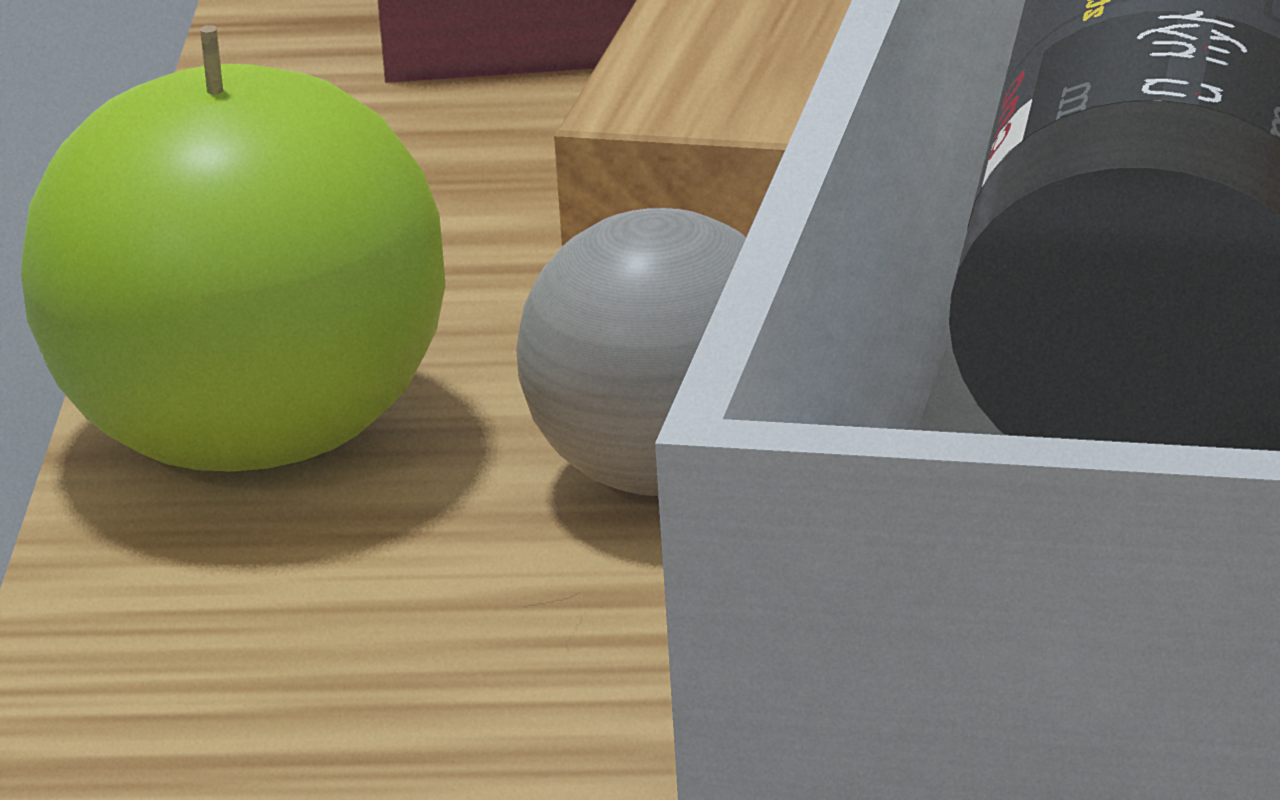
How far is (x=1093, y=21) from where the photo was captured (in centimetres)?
63.7

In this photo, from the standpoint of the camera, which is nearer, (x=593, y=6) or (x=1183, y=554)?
(x=1183, y=554)

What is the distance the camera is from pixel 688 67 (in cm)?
81.6

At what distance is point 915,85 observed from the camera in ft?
2.414

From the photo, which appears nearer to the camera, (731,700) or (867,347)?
(731,700)

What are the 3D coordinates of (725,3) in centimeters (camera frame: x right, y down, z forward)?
(1.4, -6.7, 83.7)

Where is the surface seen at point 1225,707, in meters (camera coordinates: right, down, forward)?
(0.071, 0.038, 0.608)

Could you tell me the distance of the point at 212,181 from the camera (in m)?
0.728

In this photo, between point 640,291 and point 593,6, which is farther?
point 593,6

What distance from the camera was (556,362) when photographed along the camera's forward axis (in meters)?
0.727

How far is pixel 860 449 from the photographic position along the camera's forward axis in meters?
0.603

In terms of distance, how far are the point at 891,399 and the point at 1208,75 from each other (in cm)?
12.2

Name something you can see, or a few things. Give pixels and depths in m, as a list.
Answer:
- ball (620, 336): 0.722 m

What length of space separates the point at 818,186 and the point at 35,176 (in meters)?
0.232

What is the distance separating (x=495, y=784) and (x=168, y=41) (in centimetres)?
26.4

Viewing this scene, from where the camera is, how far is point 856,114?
0.690 m

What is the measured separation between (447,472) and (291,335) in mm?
42

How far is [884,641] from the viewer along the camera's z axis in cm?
61.4
